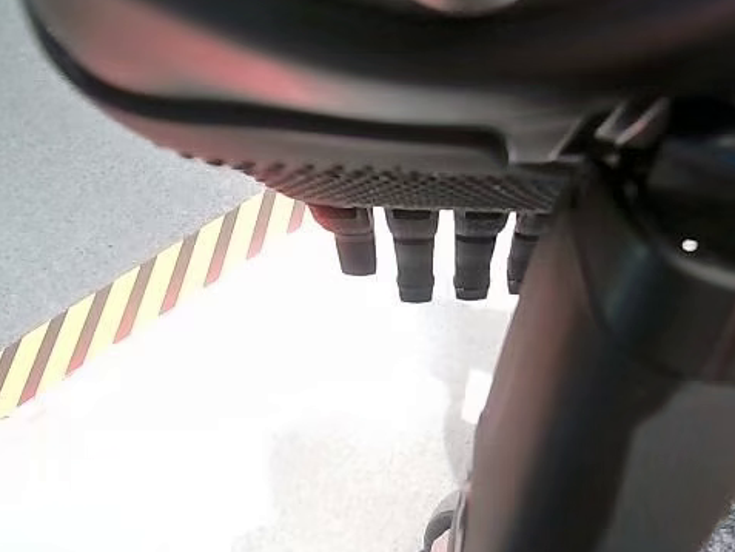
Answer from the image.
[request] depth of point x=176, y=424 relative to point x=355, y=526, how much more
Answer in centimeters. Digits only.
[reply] 7.2
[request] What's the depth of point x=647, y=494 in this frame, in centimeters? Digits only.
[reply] 5.5
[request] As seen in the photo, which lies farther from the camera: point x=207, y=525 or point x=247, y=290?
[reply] point x=247, y=290
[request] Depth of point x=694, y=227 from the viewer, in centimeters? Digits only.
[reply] 4.8
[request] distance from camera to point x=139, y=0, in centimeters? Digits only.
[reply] 5.6
